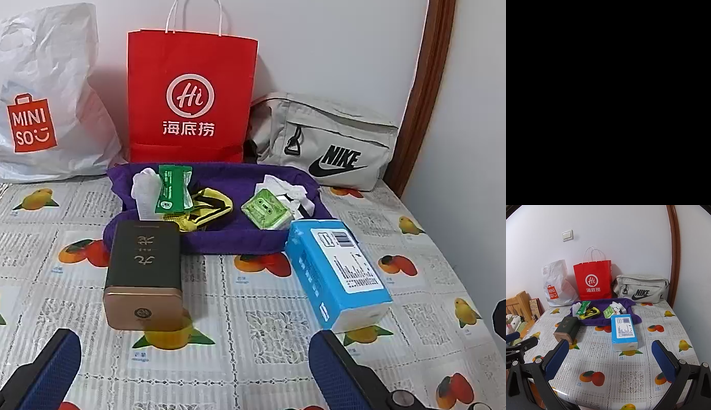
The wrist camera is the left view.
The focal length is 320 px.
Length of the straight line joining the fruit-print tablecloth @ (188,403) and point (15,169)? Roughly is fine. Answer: About 51 centimeters apart.
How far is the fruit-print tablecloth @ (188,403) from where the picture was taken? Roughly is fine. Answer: Looks like 25 centimeters.
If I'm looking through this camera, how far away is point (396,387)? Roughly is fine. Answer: The depth is 31 centimeters.
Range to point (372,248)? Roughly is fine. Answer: That's 54 centimeters.
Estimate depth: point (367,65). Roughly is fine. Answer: I'd say 72 centimeters.
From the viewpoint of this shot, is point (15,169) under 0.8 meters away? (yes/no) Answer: yes
